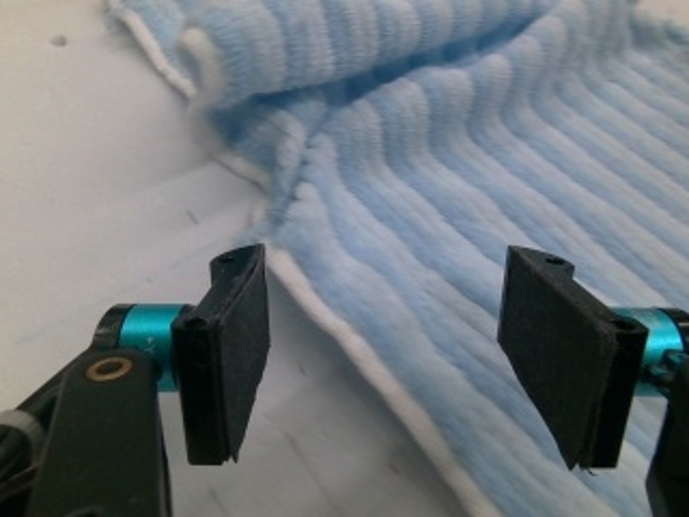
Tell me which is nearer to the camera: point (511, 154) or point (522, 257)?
point (522, 257)

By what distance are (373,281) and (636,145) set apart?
0.457 feet

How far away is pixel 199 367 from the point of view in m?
0.069

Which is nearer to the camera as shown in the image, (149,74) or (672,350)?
(672,350)

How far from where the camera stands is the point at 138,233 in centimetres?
13.5

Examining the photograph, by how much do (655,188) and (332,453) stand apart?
0.162 m

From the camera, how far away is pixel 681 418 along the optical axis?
63 millimetres

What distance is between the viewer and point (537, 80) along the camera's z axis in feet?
0.646

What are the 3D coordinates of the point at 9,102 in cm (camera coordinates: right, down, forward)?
(-11.3, -5.3, 15.6)

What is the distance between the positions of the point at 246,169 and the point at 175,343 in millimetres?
96

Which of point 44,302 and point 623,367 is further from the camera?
point 44,302

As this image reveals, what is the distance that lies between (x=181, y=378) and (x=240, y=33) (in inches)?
4.16

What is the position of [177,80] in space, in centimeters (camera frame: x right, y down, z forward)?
(-6.3, -6.7, 17.5)

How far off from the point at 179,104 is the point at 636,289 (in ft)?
0.551

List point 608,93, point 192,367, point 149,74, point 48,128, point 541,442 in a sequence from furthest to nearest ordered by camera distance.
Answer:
point 608,93 > point 149,74 > point 48,128 > point 541,442 > point 192,367

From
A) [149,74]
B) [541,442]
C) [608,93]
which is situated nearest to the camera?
[541,442]

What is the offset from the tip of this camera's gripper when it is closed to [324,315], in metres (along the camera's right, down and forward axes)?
(-0.014, 0.008, 0.015)

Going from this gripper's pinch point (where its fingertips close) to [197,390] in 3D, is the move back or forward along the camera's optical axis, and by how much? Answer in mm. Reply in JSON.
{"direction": "back", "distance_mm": 44}

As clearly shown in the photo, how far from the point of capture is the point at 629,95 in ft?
0.715

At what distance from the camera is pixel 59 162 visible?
0.474ft

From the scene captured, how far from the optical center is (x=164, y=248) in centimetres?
13.3

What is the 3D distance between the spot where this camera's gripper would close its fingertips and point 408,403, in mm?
31

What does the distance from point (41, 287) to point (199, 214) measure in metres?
0.046

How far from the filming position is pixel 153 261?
130 mm

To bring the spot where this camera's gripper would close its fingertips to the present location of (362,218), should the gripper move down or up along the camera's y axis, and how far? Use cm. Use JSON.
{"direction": "up", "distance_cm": 2.0}

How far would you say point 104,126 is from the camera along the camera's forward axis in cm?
15.6

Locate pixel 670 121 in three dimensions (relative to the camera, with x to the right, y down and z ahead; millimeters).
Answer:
(147, -62, 211)
